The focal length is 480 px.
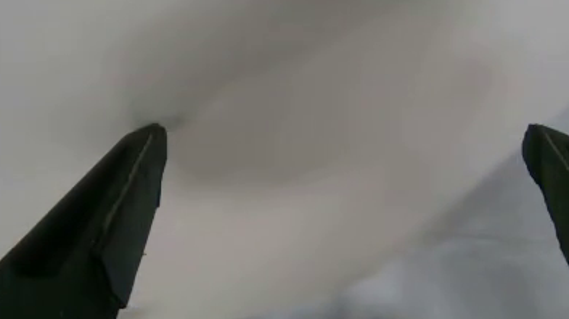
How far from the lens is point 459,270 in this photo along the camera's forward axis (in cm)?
64.5

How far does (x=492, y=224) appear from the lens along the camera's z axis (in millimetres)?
627

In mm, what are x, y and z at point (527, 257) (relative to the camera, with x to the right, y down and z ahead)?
(318, 128, 600)

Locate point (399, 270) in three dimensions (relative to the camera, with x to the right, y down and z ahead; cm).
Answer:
(17.0, 16.2, 68.8)

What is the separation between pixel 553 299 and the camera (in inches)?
22.84

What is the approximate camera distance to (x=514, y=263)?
0.608 metres

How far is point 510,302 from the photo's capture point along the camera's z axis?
608 millimetres

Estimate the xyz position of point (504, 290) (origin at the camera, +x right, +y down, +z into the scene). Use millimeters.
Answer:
(292, 174, 612)

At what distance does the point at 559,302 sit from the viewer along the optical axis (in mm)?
577

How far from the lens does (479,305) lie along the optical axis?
0.627 m

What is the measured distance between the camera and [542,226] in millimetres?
594

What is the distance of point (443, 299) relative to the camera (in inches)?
25.73
